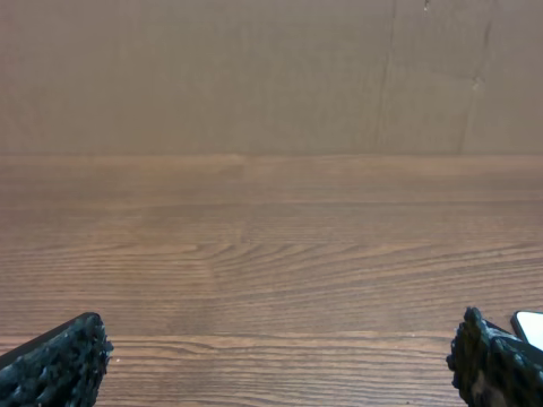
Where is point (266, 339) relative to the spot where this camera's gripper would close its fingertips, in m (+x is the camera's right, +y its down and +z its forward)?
(-0.007, 0.075, 0.199)

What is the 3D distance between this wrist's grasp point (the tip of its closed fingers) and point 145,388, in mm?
213

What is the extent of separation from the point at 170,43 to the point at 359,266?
42.0cm

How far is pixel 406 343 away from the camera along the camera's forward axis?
0.941ft

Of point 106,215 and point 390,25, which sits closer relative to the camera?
point 106,215

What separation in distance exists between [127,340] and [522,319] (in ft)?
1.061

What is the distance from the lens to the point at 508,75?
1.793 feet

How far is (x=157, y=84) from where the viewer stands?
1.885ft

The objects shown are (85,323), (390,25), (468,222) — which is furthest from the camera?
(390,25)

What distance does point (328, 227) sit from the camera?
0.430 meters

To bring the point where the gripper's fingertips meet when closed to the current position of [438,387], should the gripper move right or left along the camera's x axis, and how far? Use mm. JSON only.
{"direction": "right", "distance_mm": 115}

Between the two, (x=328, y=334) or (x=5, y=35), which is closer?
(x=328, y=334)

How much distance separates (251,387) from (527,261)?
12.08 inches

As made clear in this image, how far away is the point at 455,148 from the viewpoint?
0.607 meters

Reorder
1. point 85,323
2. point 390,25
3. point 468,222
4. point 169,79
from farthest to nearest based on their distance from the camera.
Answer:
point 169,79 → point 390,25 → point 468,222 → point 85,323

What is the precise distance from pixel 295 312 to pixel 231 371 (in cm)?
7.5

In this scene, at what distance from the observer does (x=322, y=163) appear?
1.918 feet

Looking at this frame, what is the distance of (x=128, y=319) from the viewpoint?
317 mm

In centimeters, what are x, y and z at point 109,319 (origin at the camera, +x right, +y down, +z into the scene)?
(-13.8, 9.9, 31.8)

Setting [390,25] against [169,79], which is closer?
[390,25]

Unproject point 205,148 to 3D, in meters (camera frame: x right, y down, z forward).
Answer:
(-0.111, -0.092, 0.623)

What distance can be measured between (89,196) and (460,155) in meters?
0.576

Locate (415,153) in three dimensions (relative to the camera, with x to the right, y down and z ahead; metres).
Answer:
(0.245, -0.085, 0.613)

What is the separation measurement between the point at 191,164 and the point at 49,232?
224 mm

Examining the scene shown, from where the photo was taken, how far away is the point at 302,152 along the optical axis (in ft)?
2.033

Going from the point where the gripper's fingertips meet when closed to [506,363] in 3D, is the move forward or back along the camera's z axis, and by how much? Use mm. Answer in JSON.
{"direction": "back", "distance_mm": 19}

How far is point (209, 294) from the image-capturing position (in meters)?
0.341
